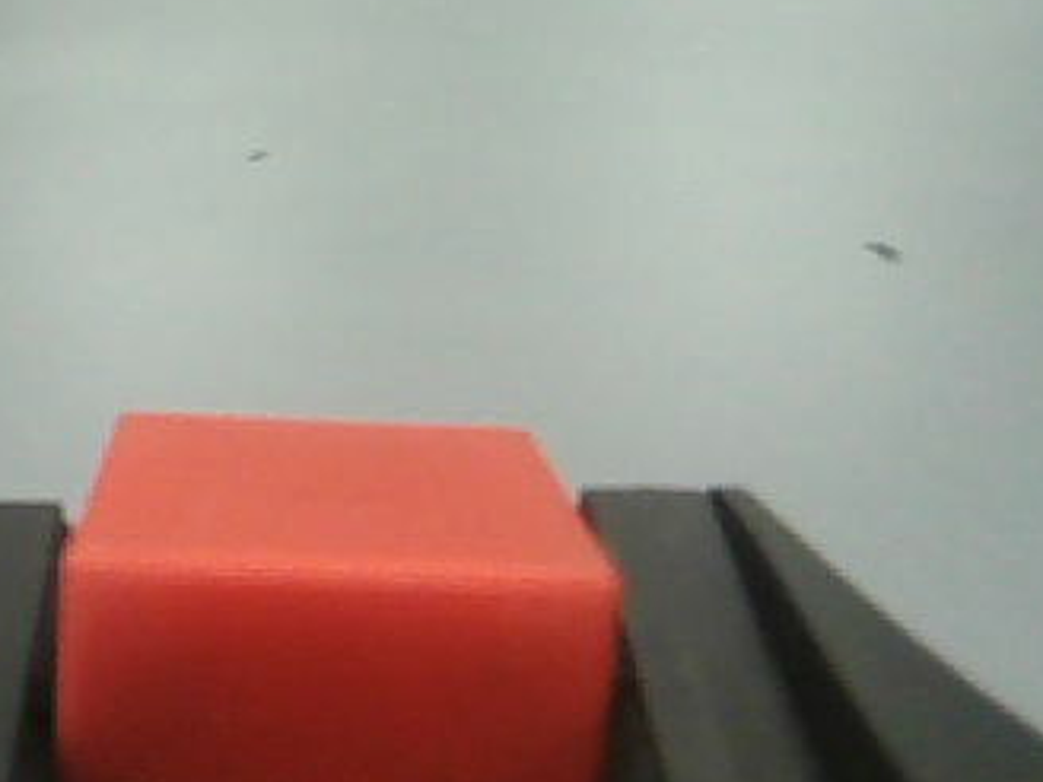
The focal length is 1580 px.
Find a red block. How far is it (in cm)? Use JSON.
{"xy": [335, 659], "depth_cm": 9.7}
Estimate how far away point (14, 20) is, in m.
2.257
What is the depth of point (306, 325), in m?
1.649
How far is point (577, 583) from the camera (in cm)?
10.1
